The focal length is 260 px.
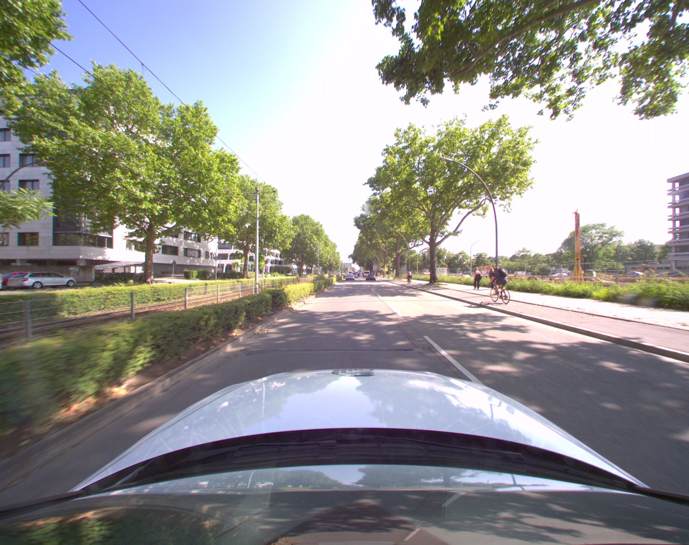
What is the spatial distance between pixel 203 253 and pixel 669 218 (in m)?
125

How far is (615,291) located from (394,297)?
10295 millimetres

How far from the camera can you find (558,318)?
8.15m

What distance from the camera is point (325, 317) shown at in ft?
29.9

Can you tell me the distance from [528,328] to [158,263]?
174 feet

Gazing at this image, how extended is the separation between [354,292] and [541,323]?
44.2ft

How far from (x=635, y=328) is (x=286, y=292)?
10.7 metres

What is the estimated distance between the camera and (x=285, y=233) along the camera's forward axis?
2043 inches

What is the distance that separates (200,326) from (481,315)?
28.8 ft

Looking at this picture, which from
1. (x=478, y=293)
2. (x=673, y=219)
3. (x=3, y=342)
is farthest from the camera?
(x=673, y=219)

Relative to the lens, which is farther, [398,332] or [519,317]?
[519,317]

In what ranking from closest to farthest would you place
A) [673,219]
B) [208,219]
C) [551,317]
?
[551,317] → [208,219] → [673,219]

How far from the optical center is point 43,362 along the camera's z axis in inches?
94.5

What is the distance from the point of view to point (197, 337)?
475 cm

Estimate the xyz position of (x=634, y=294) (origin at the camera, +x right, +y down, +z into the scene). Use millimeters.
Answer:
(12017, 982, 10882)

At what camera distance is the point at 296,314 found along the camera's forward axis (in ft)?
32.6

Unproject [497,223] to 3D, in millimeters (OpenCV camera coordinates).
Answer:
(8901, -2819, 15525)

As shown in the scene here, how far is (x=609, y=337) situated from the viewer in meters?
6.02

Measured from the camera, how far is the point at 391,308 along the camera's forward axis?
11126 mm

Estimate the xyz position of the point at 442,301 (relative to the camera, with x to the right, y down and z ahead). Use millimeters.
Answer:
(5242, 1675, 14478)

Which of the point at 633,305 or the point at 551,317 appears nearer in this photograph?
the point at 551,317

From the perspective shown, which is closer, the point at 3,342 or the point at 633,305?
the point at 3,342

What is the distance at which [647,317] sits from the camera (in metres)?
7.79
